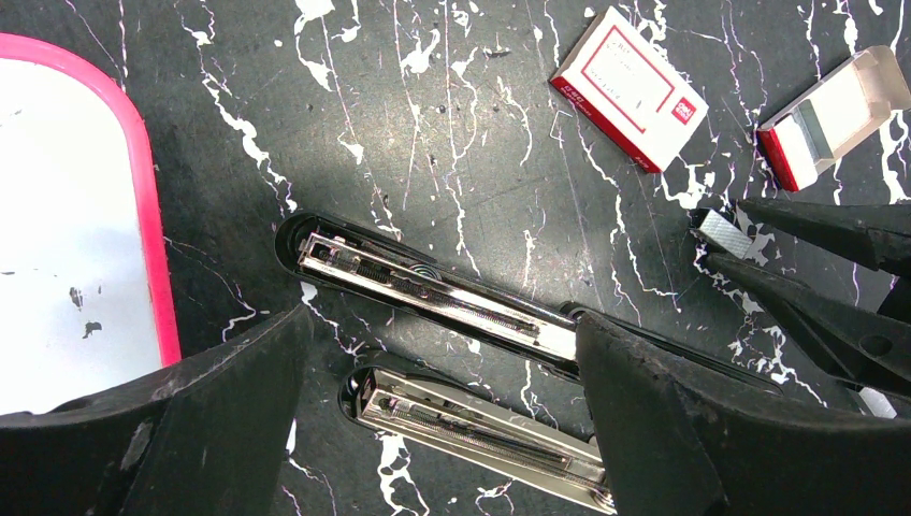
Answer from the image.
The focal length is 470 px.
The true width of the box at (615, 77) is 4.1 cm.
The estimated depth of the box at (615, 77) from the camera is 20.6 cm.
